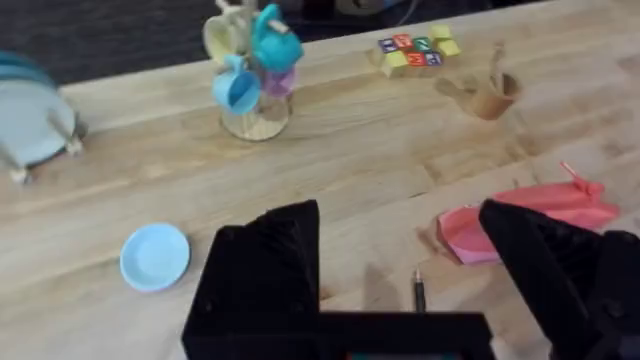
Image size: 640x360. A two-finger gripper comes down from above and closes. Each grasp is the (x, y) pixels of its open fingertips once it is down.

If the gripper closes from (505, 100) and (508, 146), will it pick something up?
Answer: No

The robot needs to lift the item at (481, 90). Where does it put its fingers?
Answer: [[478, 62], [530, 90]]

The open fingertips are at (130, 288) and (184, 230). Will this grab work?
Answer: Yes

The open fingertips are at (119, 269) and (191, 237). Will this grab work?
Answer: Yes

